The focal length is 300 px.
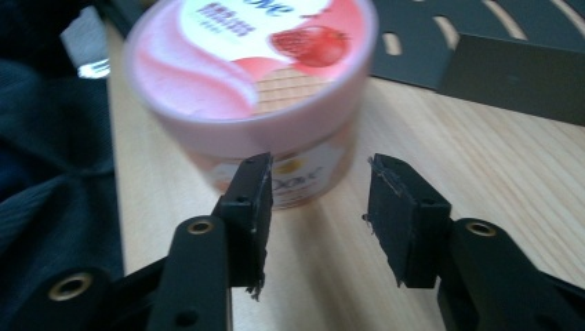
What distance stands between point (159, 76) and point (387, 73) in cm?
13.8

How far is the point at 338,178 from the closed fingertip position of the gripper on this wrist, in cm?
3.9

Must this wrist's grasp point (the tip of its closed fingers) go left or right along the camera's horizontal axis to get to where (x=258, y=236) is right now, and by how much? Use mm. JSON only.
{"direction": "left", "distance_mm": 18}

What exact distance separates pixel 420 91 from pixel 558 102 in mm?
67

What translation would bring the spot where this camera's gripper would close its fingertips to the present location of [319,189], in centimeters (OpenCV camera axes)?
(0.4, 0.5, 2.9)

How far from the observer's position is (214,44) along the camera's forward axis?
4.41 inches

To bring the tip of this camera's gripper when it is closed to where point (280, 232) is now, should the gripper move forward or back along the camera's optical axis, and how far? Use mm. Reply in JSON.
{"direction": "forward", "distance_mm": 32}

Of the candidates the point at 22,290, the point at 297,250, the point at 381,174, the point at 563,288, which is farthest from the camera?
the point at 22,290

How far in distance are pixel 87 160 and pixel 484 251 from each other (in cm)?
23.8

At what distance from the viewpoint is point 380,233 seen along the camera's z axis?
95 millimetres

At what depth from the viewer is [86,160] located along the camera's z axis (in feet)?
0.689

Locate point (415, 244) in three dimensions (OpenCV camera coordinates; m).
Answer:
(0.031, 0.020, 0.074)

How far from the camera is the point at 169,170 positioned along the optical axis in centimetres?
17.0

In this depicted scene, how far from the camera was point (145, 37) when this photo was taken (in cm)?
12.0

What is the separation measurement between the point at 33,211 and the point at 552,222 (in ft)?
0.879

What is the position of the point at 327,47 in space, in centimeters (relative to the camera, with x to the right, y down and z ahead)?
(1.2, -4.1, 10.3)

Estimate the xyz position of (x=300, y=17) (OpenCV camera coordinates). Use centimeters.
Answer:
(0.3, -5.7, 11.5)

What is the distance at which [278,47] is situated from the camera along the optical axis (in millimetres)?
106

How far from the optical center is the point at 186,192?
0.161 m

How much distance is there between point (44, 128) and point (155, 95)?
14.6 centimetres

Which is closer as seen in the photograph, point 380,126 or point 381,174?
point 381,174

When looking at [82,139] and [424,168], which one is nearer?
[424,168]

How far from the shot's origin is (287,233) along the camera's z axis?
0.143 metres

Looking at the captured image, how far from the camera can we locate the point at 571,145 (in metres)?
0.152

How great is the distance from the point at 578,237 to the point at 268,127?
0.143 m

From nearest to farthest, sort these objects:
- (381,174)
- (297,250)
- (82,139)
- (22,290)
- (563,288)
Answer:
(563,288), (381,174), (297,250), (22,290), (82,139)
